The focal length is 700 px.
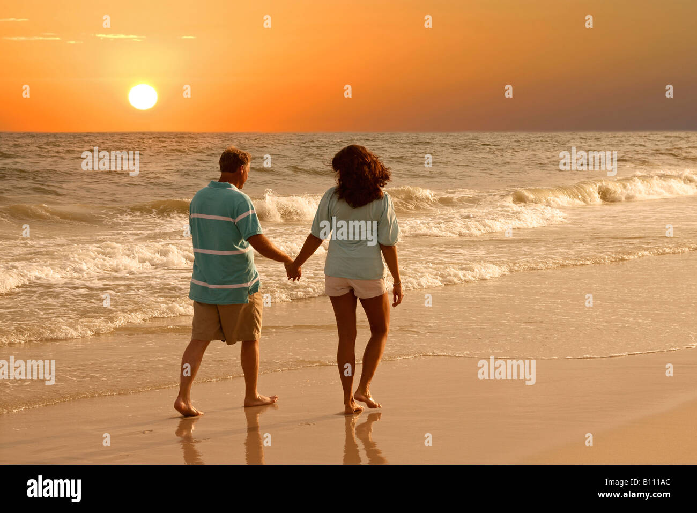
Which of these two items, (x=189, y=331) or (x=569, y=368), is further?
(x=189, y=331)

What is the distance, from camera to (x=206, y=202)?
4.47 metres

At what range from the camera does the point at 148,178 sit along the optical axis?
27.6m

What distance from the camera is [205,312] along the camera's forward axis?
15.2 feet

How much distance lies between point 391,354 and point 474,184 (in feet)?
80.4

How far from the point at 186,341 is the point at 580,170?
3364 cm

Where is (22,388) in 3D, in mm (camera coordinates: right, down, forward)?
(-2476, 1005, 5293)

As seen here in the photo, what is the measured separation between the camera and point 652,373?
5691 mm

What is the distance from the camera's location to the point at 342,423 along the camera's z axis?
4.53 meters

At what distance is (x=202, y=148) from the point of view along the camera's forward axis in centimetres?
4334

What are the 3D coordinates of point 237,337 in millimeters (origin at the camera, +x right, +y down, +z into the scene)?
(-747, 543, 4680)

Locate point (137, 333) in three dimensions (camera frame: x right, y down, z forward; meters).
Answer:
(-2.14, 0.78, 7.06)

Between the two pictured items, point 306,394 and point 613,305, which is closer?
point 306,394

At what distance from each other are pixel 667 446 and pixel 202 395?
10.4ft

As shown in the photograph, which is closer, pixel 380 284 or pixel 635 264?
pixel 380 284

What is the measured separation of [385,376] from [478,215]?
13477 millimetres

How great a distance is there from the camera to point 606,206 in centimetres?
2444

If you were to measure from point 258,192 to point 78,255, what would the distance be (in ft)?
46.4

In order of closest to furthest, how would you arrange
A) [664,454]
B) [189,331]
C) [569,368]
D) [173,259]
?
1. [664,454]
2. [569,368]
3. [189,331]
4. [173,259]

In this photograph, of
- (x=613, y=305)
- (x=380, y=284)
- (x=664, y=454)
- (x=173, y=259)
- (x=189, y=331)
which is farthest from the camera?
(x=173, y=259)

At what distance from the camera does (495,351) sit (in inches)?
256

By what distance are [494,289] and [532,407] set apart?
4.91 meters

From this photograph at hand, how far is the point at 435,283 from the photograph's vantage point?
981cm
